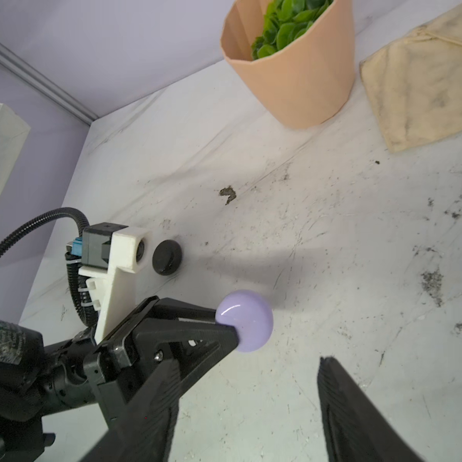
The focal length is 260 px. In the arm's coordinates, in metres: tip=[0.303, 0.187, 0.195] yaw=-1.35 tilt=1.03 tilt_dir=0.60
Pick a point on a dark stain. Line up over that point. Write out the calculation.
Dark stain: pixel (228, 191)
Where the gripper would land: (348, 362)
Offset right in the picture ≈ -0.130 m
Offset up in the picture ≈ 0.209 m
Picture right, in the arm's axes = (cos(yaw), sin(yaw)) = (cos(-1.35), sin(-1.35)) = (0.219, -0.976)
Picture up, in the arm's axes = (-sin(yaw), cos(yaw)) = (0.976, 0.219)
Move = offset right · picture right + offset up · picture up = -0.130 · (0.219, -0.976) + 0.209 · (0.976, 0.219) = (0.176, 0.173) m
New position = tip + move = (0.303, 0.187) + (0.176, 0.173) = (0.479, 0.360) m
Length of the move = √(0.176² + 0.173²) = 0.247 m
Lined up before moving (within 0.02 m)? 0.247 ≥ 0.02, so no
